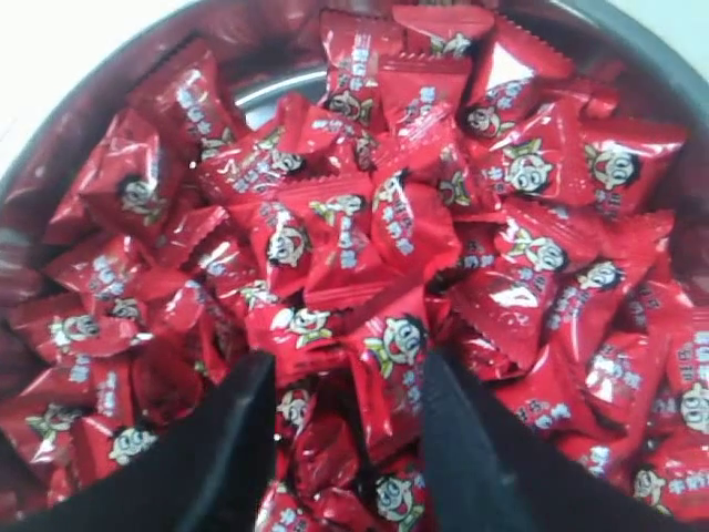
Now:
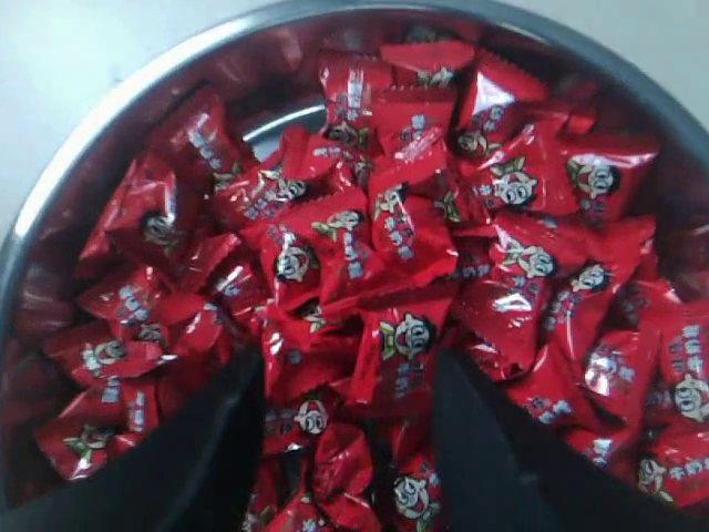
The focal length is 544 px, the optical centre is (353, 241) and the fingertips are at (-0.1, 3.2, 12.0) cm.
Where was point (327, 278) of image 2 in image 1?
[317, 265]
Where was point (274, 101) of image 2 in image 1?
[271, 63]
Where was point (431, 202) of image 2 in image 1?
[435, 188]
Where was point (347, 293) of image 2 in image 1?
[337, 283]
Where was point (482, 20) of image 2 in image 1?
out of view
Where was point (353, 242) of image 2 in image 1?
[351, 228]
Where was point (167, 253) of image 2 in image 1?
[147, 223]
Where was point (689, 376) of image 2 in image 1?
[698, 385]
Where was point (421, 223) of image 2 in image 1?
[421, 213]
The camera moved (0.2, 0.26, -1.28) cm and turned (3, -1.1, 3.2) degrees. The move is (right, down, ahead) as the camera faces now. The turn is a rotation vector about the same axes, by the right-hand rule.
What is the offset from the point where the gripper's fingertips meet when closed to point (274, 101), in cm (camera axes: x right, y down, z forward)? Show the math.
Match in image 1: (271, 63)
Lens distortion: small
Without the rotation = (271, 63) rotated by (-3, 1.1, -3.2) degrees = (274, 99)
Shift in y = 99 - 101 = -2 px, too small to triangulate
Depth ~ 20.4 cm
Right of the camera = (x - centre x) * depth / focal length = (274 - 353) * 20.4 / 544 = -3.0 cm
Down from the camera = (y - centre y) * depth / focal length = (101 - 241) * 20.4 / 544 = -5.2 cm
Offset = (right, down, depth) - fingertips = (-3.0, -5.2, 20.4) - (-0.1, 3.2, 12.0) = (-2.9, -8.4, 8.4) cm
Between the fingers? no
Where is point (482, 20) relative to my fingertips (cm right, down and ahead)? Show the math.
Match in image 1: out of view, so can't triangulate
Depth ~ 17.3 cm
Right of the camera = (x - centre x) * depth / focal length = (482 - 353) * 17.3 / 544 = 4.1 cm
Down from the camera = (y - centre y) * depth / focal length = (20 - 241) * 17.3 / 544 = -7.0 cm
Offset = (right, down, depth) - fingertips = (4.1, -7.0, 17.3) - (-0.1, 3.2, 12.0) = (4.2, -10.2, 5.3) cm
Between the fingers? no
